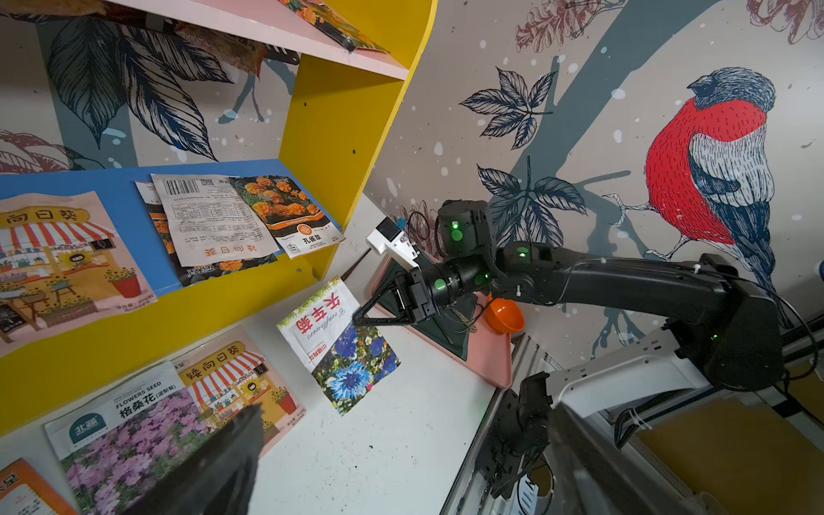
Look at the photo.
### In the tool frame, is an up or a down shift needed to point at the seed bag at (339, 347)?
down

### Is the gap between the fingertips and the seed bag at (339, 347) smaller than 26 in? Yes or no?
yes

